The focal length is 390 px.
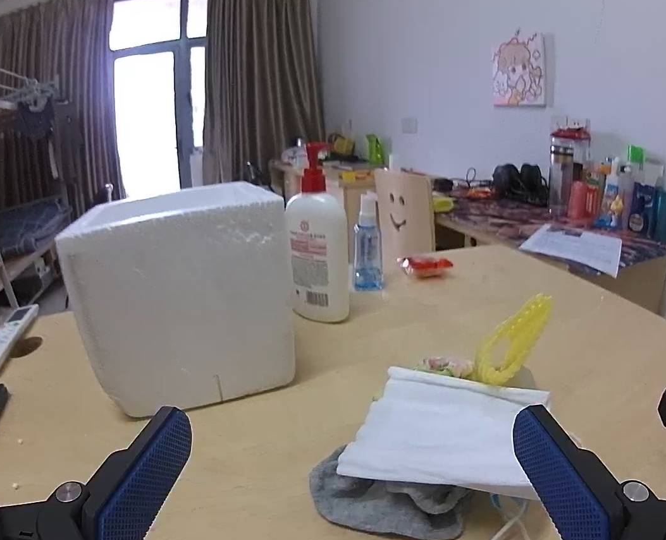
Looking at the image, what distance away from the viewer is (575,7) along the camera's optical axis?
3.026 feet

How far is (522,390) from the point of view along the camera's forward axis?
21.4 centimetres

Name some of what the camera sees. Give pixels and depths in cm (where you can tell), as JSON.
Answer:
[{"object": "folded white cloth", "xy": [443, 437], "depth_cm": 20.1}, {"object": "grey sock", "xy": [386, 506], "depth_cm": 18.7}, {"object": "white foam box", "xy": [178, 298], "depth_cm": 26.7}, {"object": "yellow foam net", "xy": [513, 342]}, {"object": "remote", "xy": [5, 339]}, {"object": "lotion pump bottle", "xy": [317, 254], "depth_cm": 41.5}]

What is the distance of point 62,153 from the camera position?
103.23 inches

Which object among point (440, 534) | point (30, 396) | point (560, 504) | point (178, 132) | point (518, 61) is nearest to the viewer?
point (560, 504)

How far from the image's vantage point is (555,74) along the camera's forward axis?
111.2 centimetres

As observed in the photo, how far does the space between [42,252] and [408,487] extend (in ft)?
10.11

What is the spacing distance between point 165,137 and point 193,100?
1.470 ft

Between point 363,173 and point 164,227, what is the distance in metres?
1.69

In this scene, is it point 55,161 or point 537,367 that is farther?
point 55,161

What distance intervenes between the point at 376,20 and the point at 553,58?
5.278 feet

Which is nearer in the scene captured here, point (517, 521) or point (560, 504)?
point (560, 504)

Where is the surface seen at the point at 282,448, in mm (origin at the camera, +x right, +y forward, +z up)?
(-38, 259, -128)

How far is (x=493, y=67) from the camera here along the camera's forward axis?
1399mm

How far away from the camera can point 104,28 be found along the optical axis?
8.688 feet

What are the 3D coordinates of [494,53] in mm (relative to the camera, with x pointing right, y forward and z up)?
(674, 1376, 942)

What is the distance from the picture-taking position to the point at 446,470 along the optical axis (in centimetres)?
16.8

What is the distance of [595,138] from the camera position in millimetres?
1022
